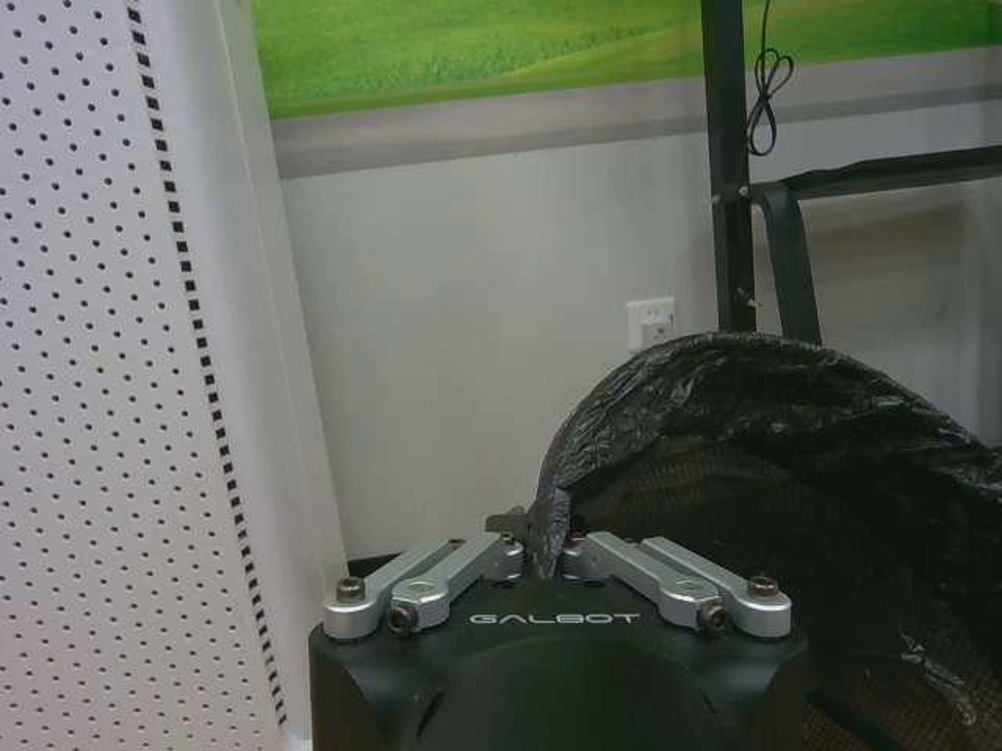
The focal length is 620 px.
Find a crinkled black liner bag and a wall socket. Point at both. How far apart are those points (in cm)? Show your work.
Crinkled black liner bag: at (774, 454), depth ≈ 28.2 cm
Wall socket: at (648, 316), depth ≈ 102.0 cm
Offset in the image plane ≈ 18.8 cm
Depth offset = 102.0 − 28.2 = 73.8 cm
Distance = √(offset in the image plane² + depth offset²) = √(18.8² + 73.8²) = 76.2 cm
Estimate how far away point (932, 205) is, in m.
1.051
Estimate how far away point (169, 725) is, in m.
0.494
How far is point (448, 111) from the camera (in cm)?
93.9
